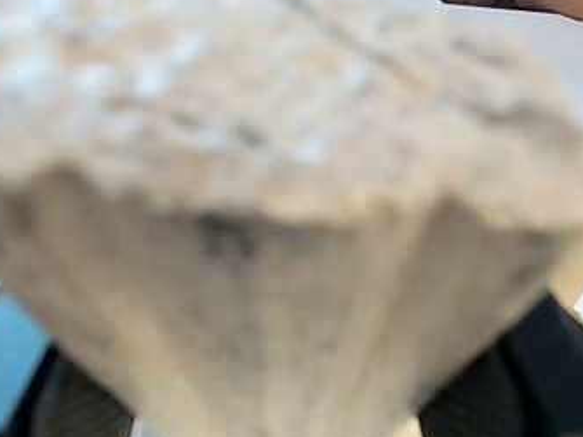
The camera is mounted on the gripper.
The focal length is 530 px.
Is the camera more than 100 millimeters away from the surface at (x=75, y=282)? No
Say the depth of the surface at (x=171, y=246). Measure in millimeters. About 47 millimeters
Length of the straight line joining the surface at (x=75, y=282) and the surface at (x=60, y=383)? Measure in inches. About 0.7 inches
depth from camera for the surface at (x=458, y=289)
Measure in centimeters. About 5.6 centimeters
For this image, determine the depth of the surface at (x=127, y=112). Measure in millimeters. About 46 millimeters
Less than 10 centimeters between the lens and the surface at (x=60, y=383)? Yes
